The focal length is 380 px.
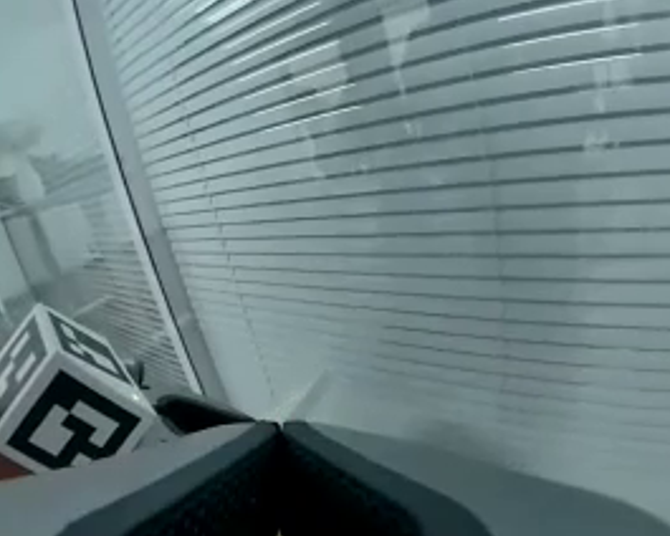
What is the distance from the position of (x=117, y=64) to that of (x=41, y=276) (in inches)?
36.40

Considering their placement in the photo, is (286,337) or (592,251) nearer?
(592,251)

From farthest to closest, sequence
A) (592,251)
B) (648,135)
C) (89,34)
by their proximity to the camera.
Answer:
1. (89,34)
2. (592,251)
3. (648,135)

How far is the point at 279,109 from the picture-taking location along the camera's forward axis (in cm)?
36.7

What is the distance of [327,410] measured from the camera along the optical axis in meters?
0.56

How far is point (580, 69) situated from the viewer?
22.8 centimetres

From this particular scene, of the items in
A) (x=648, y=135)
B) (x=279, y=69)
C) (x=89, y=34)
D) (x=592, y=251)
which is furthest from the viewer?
(x=89, y=34)

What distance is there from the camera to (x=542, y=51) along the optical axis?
23.4cm

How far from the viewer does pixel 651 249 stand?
26.0 centimetres

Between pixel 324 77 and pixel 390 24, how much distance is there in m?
0.08

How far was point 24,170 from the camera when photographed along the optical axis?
0.77m

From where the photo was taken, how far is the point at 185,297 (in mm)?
623

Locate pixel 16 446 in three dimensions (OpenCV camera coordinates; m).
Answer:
(-0.155, 0.094, 0.148)

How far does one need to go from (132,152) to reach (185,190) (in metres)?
0.12

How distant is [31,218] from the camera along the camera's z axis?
872 mm

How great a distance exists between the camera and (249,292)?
20.90 inches

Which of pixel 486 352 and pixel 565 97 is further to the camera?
pixel 486 352

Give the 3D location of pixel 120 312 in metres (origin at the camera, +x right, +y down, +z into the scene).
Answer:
(-0.472, 0.107, 0.771)

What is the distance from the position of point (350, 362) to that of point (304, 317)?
82 millimetres

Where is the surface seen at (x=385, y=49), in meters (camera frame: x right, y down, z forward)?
(0.045, -0.181, 0.288)

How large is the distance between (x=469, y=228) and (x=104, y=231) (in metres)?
0.64

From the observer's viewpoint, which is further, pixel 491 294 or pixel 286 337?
pixel 286 337

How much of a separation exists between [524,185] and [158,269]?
1.779 feet
